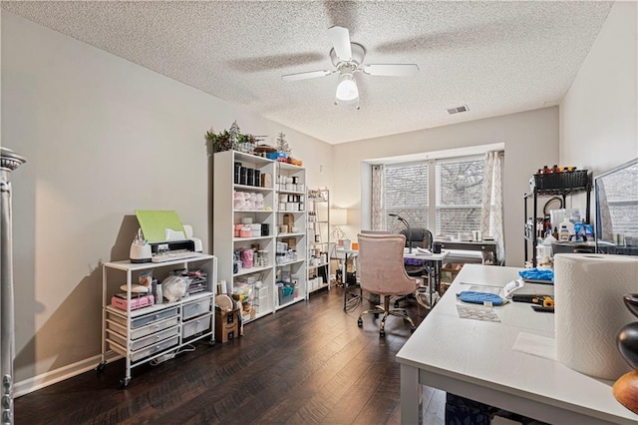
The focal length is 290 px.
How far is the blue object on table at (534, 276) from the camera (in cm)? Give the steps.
Endpoints: (518, 274), (553, 276)
Physical span ≈ 22.9 cm
Span in the image = √((553 - 518)² + (276 - 274)²) = 35 px
Depth = focal length · physical span / span in the image = 290 · 22.9 / 35 = 189.7 cm
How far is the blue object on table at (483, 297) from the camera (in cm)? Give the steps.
Endpoints: (457, 296), (503, 300)
Physical span ≈ 24.2 cm
Span in the image = √((503 - 457)² + (300 - 296)²) = 46 px
Depth = focal length · physical span / span in the image = 290 · 24.2 / 46 = 152.6 cm
